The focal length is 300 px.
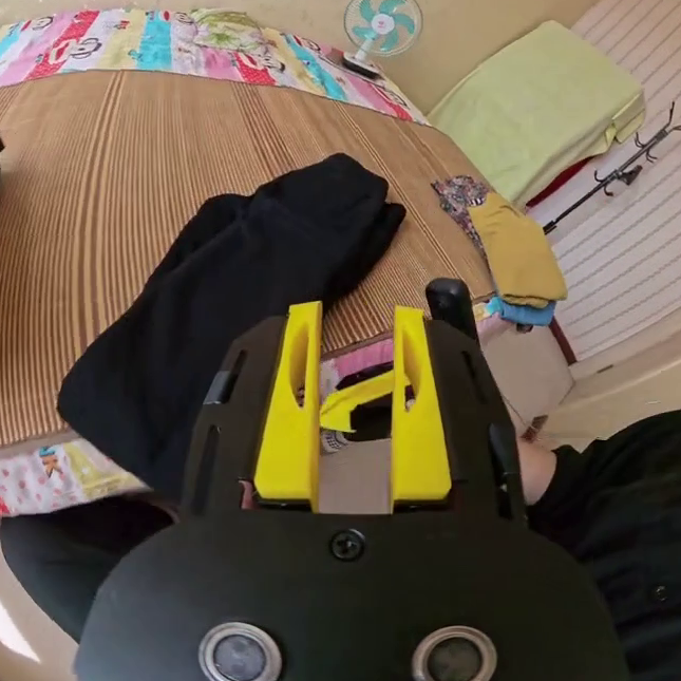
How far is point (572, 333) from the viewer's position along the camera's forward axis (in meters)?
1.927

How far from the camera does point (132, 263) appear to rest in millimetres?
324

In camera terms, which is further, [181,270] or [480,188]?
[480,188]

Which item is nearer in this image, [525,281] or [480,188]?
[525,281]

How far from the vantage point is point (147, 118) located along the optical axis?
0.415 metres

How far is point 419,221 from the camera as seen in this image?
2.163ft

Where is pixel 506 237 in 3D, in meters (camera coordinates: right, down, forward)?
(0.435, -0.267, 0.679)

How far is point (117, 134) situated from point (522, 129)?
2017mm

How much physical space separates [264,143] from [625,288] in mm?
2391

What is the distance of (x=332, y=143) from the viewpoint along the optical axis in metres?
0.644

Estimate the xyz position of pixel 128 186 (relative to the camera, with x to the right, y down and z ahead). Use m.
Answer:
(-0.332, -0.227, 0.355)

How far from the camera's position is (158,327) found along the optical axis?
0.294 meters

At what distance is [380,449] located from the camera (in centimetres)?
105.6

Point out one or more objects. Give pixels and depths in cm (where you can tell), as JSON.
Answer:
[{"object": "small fan", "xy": [381, 23]}, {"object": "black pants", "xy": [241, 292]}, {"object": "yellow-green cushion", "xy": [536, 102], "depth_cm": 119.8}, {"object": "mustard garment", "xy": [515, 250], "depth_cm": 66.4}]

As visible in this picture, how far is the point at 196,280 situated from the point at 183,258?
49 mm

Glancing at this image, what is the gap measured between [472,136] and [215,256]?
199.1cm

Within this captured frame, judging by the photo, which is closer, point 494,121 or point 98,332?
point 98,332

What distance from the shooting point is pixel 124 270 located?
316 millimetres
